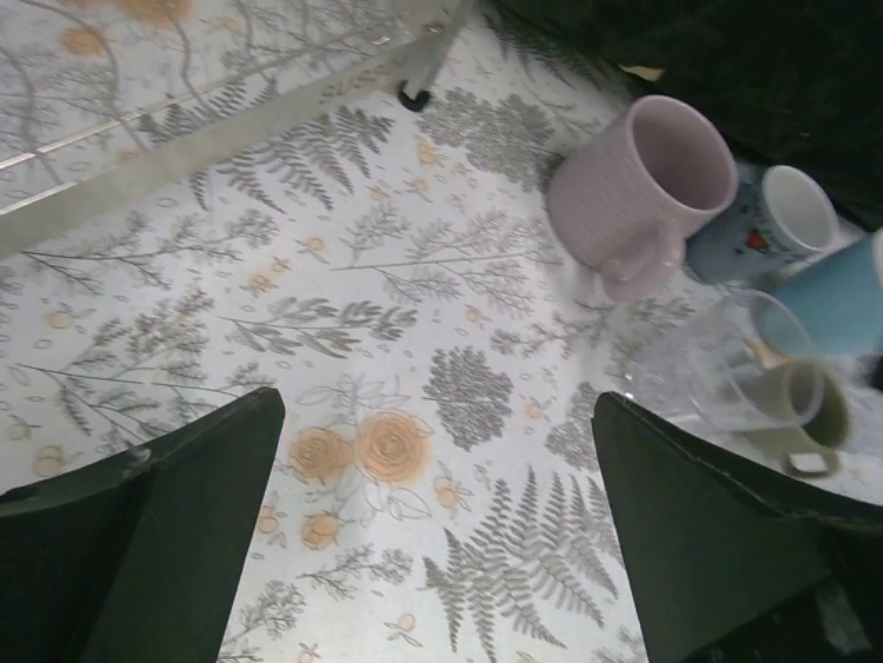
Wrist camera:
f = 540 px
Is the light blue mug near (835, 296) the wrong answer to 'which is more to the left in this image, the light blue mug near (835, 296) or the lilac-pink mug near (632, 199)?'
=> Yes
To swap the places of the light blue mug near (835, 296) and the lilac-pink mug near (632, 199), which way in the image must the lilac-pink mug near (632, 199) move, right or left?
=> Right
